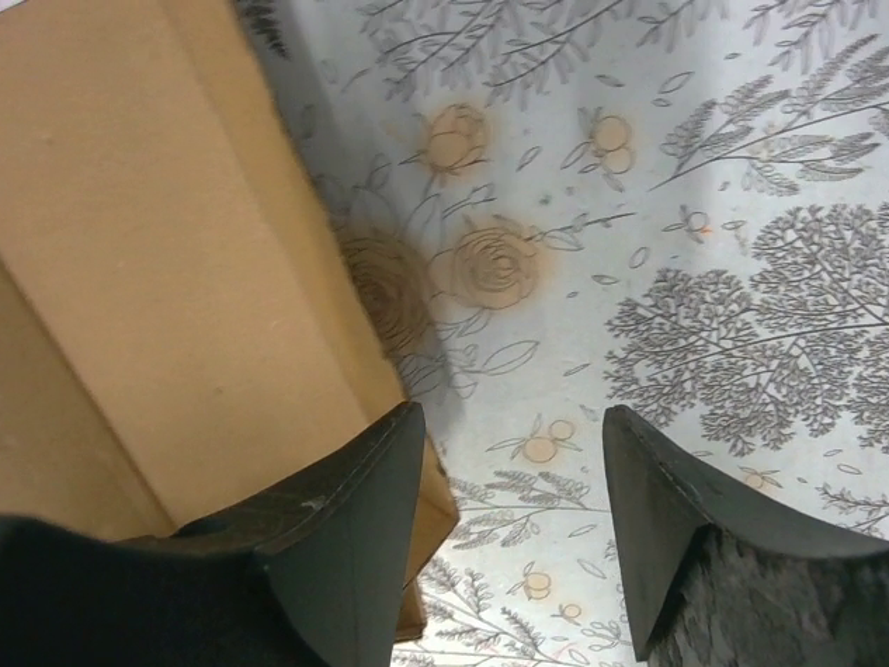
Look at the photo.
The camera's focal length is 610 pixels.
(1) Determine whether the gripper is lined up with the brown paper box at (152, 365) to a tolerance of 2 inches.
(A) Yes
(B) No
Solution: (B)
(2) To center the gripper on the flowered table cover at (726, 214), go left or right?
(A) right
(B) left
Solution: (A)
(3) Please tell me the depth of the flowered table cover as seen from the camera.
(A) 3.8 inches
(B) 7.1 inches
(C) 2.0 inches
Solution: (B)
